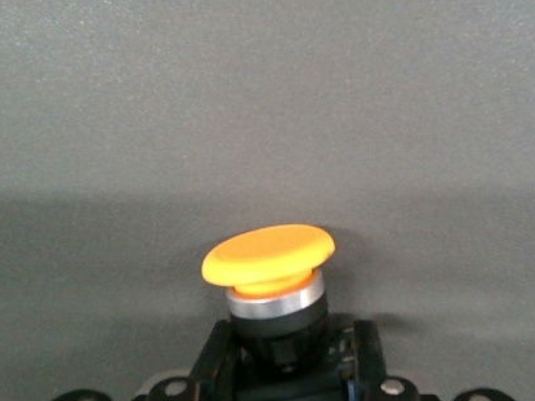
* **the yellow button at [267, 262] z-depth:** 5.6 inches.
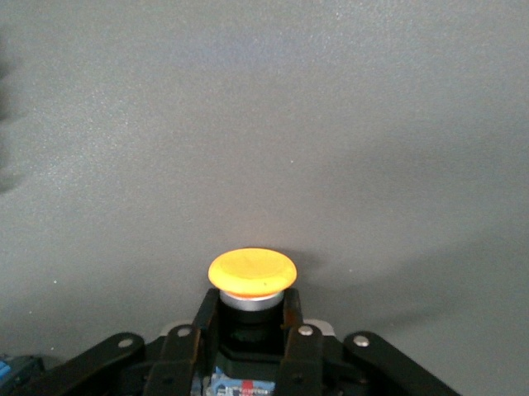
* **the yellow button at [250, 272] z-depth:** 5.5 inches.
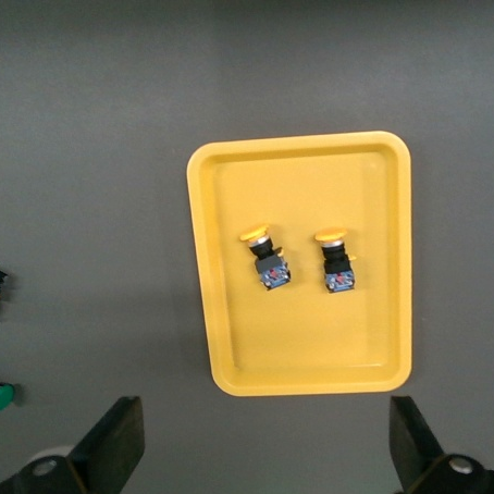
* **the yellow tray at [296, 337] z-depth:** 22.7 inches.
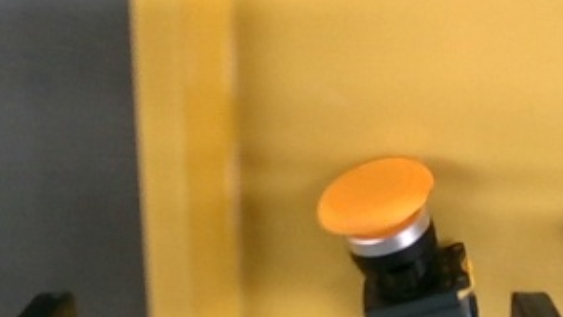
* **the yellow button at [371, 199] z-depth:** 9.3 inches.
